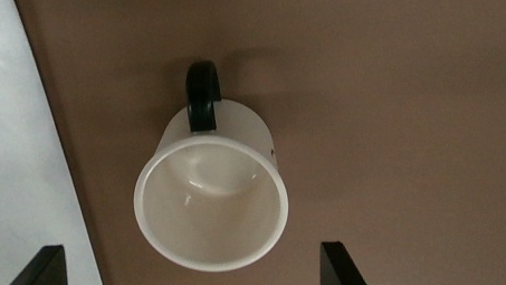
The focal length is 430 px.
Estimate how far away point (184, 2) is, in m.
0.313
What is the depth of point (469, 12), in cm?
30.5
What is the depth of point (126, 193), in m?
0.367
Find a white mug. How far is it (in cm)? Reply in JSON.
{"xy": [211, 193], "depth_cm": 35.6}
